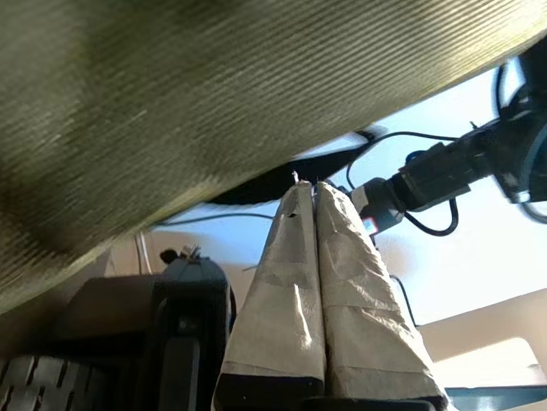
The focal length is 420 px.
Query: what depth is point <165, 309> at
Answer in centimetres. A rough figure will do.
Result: about 42 centimetres
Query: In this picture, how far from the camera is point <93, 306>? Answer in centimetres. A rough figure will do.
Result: about 50 centimetres
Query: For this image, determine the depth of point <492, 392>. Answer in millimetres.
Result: about 408 millimetres
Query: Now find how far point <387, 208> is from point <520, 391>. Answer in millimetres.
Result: about 311 millimetres
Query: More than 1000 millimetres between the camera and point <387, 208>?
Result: no
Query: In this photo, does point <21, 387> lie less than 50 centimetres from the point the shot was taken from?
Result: yes
